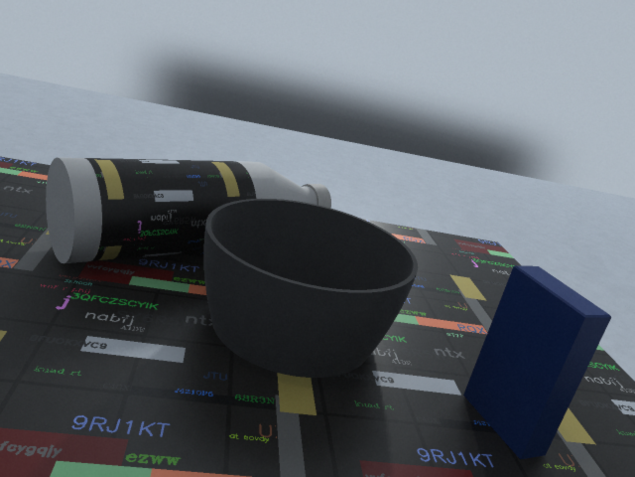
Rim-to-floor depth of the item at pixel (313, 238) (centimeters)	5
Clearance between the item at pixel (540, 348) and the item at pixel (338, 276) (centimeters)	4
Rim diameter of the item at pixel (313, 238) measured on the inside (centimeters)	11
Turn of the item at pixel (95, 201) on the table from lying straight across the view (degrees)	37
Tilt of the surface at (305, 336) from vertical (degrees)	12
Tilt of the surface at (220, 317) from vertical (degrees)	16
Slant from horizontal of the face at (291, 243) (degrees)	79
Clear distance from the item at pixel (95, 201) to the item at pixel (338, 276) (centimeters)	2
